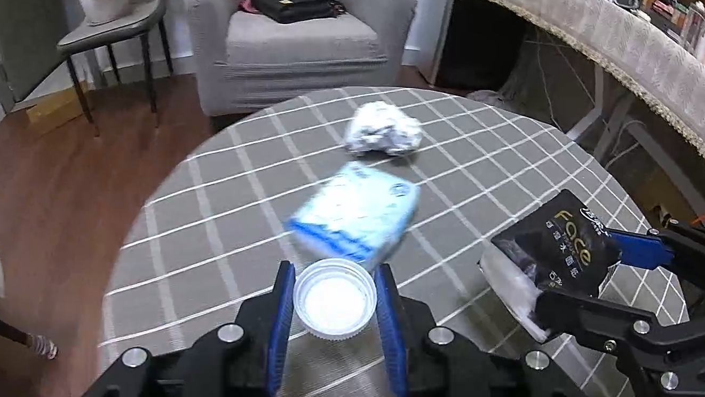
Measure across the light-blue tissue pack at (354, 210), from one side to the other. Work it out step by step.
Real span ≈ 6.1 cm
Edges: (326, 183), (393, 247)
Apparent span = √((393 − 326)² + (247 − 183)²) = 93 px
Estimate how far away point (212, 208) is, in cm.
21.7
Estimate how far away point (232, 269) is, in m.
0.185
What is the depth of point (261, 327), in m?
0.083
